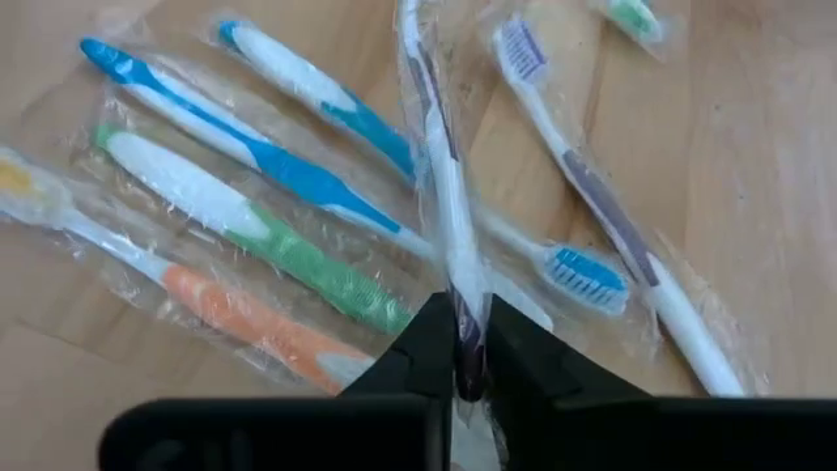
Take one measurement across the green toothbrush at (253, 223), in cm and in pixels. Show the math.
True span ≈ 1.3 cm
Edge pixels: (240, 246), (263, 208)
Apparent span = sqrt((263 - 240)^2 + (246 - 208)^2) = 44 px
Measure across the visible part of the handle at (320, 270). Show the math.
True span ≈ 1.0 cm
Edge pixels: (310, 287), (329, 257)
Apparent span = sqrt((329 - 310)^2 + (287 - 257)^2) = 36 px
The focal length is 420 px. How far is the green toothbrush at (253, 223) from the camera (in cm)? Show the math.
Depth = focal length * true span / apparent span = 420 * 1.3 / 44 = 12.4 cm
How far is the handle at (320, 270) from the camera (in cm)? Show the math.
Depth = focal length * true span / apparent span = 420 * 1.0 / 36 = 11.7 cm
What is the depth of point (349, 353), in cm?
11.6
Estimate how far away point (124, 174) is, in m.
0.129
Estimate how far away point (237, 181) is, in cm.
13.4
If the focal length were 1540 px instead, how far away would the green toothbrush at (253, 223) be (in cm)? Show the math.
Depth = focal length * true span / apparent span = 1540 * 1.3 / 44 = 45.5 cm
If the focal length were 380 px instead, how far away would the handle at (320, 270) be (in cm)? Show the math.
Depth = focal length * true span / apparent span = 380 * 1.0 / 36 = 10.6 cm
